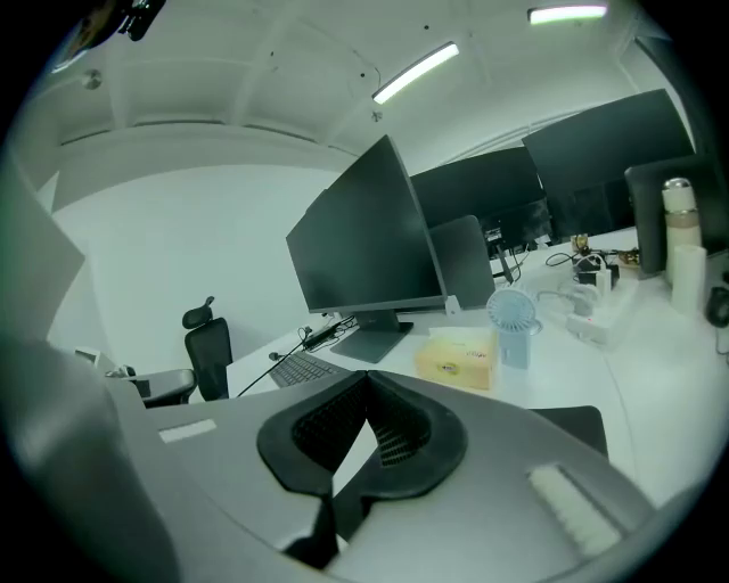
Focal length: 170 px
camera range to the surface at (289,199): 182.9cm
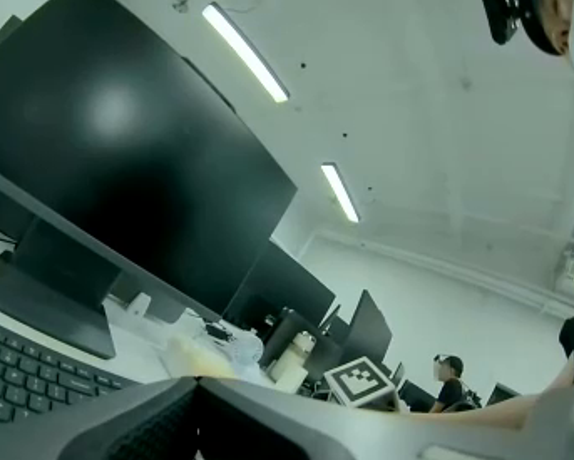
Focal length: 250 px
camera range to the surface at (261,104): 339.1cm
